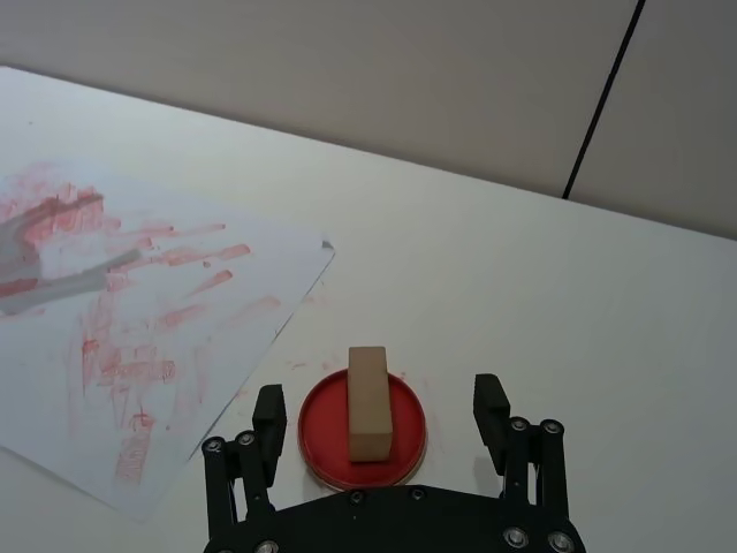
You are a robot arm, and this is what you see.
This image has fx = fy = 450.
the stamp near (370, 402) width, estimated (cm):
2.0
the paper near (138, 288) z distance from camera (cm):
30.6
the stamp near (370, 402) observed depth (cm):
21.6
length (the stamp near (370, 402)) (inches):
2.2
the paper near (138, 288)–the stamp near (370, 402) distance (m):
0.189
